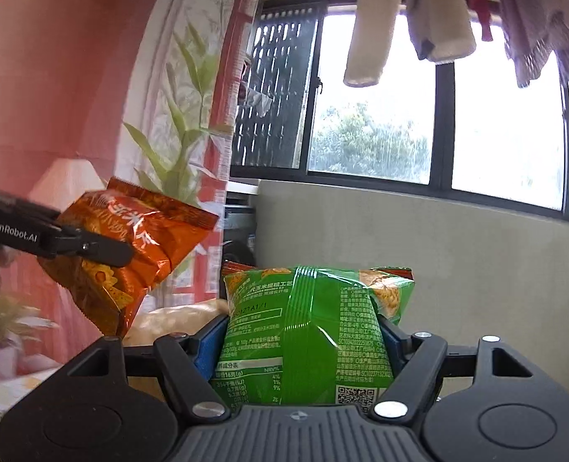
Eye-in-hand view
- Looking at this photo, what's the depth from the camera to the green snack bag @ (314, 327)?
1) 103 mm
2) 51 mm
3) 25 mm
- 1
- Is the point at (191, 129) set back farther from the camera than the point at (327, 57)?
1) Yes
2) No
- 2
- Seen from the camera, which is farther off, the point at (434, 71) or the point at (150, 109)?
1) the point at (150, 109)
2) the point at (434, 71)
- 2
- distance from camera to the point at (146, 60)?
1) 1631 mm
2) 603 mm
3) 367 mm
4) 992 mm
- 2
